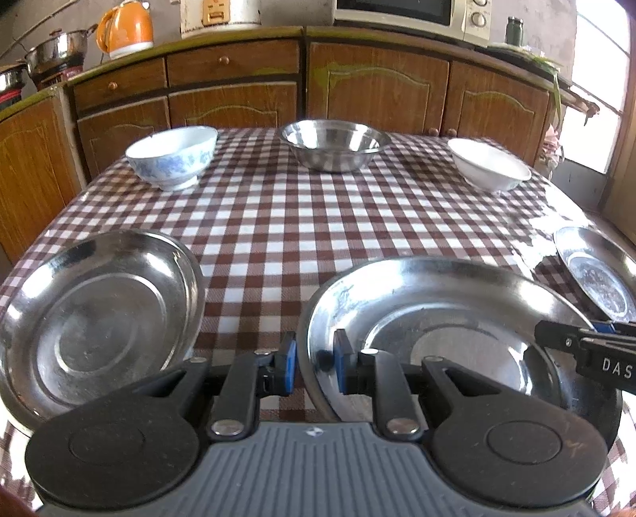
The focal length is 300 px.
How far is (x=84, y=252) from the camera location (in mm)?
226

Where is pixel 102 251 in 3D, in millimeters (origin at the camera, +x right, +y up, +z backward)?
(-210, 19, -234)

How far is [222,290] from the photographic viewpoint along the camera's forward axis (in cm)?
23.3

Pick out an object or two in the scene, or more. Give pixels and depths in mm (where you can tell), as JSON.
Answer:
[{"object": "large steel plate", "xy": [457, 338], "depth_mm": 181}, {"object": "checked table", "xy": [318, 222], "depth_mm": 306}, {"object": "white bowl", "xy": [491, 163]}, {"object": "smaller steel plate", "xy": [95, 318], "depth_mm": 197}, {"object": "steel bowl", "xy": [336, 145]}, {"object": "blue-patterned bowl", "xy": [171, 155], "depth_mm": 292}]

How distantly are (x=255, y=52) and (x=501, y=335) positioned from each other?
2.569 feet

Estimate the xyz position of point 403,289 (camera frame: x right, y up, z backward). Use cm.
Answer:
(6.2, -1.4, -20.7)

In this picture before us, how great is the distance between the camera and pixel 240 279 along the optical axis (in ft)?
0.798

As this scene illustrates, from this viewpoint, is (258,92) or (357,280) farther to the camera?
(258,92)

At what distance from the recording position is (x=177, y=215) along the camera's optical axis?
31.2 cm

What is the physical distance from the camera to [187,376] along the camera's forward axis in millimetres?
79

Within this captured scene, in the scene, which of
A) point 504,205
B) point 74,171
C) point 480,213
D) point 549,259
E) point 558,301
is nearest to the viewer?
point 558,301

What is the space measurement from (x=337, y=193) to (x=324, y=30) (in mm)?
527

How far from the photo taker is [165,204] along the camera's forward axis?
13.01 inches

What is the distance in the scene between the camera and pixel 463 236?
0.974ft

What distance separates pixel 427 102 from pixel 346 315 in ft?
2.390

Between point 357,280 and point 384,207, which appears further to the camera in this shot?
point 384,207

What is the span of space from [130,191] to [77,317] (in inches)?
9.22

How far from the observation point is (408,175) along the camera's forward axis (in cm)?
41.4
